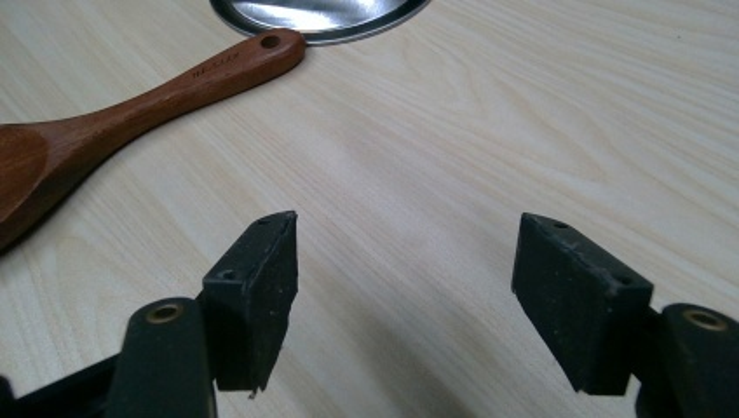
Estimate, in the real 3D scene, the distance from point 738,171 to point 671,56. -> My estimate is 6.9cm.
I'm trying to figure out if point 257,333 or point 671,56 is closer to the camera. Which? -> I'd say point 257,333.
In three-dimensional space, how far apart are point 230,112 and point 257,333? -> About 14.3cm apart.
